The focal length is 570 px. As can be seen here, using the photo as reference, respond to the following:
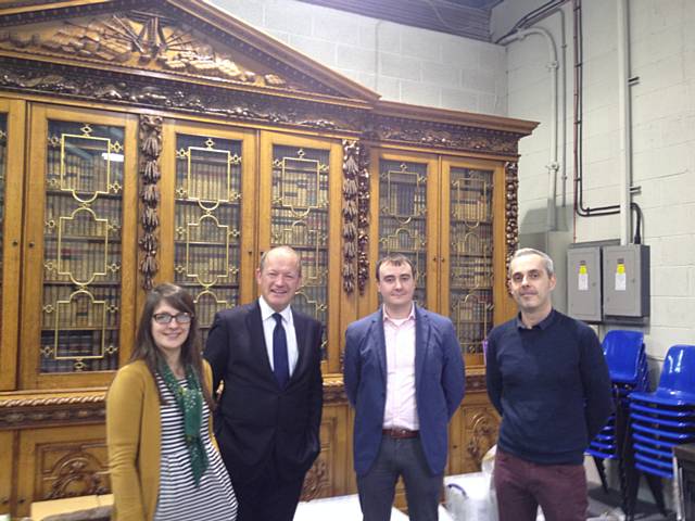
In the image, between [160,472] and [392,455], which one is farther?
[392,455]

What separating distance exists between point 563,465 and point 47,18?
305cm

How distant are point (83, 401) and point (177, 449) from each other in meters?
1.41

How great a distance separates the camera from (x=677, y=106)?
11.5 ft

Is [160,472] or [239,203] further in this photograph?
[239,203]

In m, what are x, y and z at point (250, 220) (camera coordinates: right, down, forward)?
(-0.56, -0.23, 3.24)

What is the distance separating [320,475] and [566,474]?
1.69 m

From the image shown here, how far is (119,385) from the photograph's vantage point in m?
1.57

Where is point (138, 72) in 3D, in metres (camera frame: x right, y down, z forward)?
(-1.08, -0.98, 2.94)

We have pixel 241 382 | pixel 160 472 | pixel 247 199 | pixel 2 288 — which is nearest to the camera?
pixel 160 472

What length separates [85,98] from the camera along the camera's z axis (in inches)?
114

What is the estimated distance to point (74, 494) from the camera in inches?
109

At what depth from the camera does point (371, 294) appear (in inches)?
138

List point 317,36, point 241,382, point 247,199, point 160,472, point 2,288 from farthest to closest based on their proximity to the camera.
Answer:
point 317,36
point 247,199
point 2,288
point 241,382
point 160,472

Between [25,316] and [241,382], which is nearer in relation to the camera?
[241,382]

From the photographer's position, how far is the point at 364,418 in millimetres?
2246

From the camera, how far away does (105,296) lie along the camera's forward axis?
2.96 meters

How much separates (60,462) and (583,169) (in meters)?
3.82

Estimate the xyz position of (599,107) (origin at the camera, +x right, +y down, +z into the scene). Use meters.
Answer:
(1.80, -1.09, 4.05)

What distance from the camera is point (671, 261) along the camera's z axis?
11.4ft

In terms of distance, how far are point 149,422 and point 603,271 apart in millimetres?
3157

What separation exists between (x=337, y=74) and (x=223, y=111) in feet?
2.31

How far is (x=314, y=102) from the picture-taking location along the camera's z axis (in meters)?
3.34
